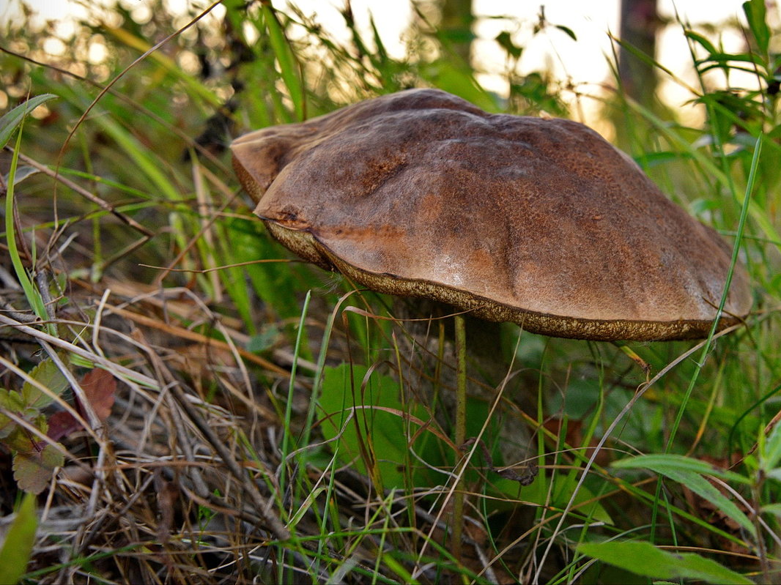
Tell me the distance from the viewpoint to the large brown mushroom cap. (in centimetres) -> 18 centimeters
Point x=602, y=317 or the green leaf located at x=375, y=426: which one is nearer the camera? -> point x=602, y=317
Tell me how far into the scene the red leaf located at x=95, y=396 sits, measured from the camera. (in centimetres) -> 19 centimeters
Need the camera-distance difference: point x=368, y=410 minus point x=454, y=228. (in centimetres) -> 3 centimeters
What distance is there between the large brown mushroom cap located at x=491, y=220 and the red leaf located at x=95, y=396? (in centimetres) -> 12 centimeters
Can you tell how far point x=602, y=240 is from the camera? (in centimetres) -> 19 centimeters
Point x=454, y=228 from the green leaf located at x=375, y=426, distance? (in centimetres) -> 7 centimeters
